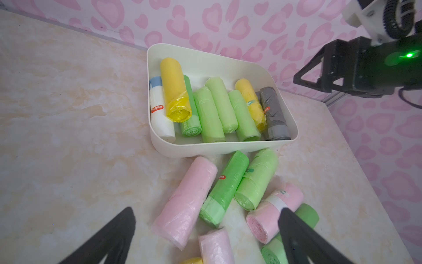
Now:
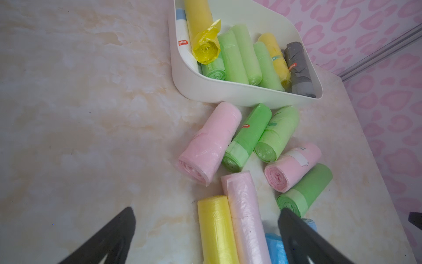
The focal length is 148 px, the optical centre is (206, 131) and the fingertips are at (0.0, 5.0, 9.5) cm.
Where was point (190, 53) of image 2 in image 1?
[165, 117]
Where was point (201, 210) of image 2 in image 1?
out of view
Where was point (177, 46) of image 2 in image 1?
[151, 114]
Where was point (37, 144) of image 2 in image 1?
[20, 228]
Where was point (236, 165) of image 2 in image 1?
[211, 222]
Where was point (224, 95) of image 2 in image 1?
[199, 151]
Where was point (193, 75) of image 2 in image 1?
[165, 144]
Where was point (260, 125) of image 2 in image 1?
[236, 175]
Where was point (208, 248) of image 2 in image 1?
out of view
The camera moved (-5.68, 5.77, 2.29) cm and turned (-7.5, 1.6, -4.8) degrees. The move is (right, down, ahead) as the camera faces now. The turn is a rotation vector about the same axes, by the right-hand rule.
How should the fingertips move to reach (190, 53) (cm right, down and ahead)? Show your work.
Match in image 1: (165, 117)
Lens distortion: small, but non-square pixels can throw off triangulation
Depth ≈ 26.2 cm
Right of the camera ≈ -2.9 cm
Down from the camera ≈ -12.9 cm
From the fingertips = (right, down, depth) − fingertips = (-2.9, -12.9, 26.2) − (0.0, 5.0, 9.5) = (-2.9, -17.9, 16.7) cm
Between the fingers? no
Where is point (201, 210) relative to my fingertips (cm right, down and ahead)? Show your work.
Match in image 1: out of view, so can't triangulate
Depth ≈ 19.6 cm
Right of the camera ≈ -0.7 cm
Down from the camera ≈ 9.8 cm
From the fingertips = (right, down, depth) − fingertips = (-0.7, 9.8, 19.6) − (0.0, 5.0, 9.5) = (-0.7, 4.8, 10.1) cm
Between the fingers? no
